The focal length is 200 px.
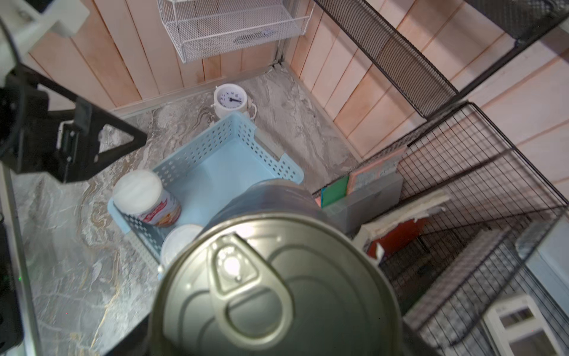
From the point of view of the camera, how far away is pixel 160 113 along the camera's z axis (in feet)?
1.682

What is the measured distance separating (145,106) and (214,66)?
0.728 feet

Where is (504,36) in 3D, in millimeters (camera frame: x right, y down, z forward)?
(343, -191, 293)

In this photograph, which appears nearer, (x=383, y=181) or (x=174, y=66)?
(x=383, y=181)

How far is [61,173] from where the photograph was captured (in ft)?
0.558

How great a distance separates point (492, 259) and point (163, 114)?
2.231 ft

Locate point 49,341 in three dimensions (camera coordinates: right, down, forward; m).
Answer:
(-0.346, 0.241, 0.307)

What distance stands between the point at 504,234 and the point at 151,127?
704mm

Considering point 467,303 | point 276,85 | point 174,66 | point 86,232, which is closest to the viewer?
point 467,303

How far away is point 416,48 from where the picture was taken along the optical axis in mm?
365

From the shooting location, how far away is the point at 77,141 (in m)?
0.167

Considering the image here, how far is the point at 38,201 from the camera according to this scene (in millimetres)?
382

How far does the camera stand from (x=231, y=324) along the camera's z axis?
57 millimetres

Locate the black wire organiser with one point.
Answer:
(461,190)

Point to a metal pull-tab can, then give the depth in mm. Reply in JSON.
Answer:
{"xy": [271, 287], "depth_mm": 55}

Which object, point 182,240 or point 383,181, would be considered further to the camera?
point 383,181

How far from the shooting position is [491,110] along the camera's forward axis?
13.01 inches

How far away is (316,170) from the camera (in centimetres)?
52.4

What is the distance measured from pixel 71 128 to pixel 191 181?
0.288 metres
